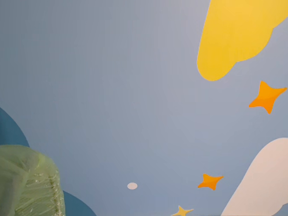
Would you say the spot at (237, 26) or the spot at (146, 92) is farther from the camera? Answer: the spot at (146, 92)
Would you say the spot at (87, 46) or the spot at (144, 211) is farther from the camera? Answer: the spot at (144, 211)
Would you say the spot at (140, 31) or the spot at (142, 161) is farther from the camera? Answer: the spot at (142, 161)
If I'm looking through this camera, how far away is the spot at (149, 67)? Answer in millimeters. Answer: 475 mm
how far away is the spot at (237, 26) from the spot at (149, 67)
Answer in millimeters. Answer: 147 mm
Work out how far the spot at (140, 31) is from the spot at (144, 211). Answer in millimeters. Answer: 471 mm
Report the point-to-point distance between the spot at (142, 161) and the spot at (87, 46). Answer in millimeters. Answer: 265 mm
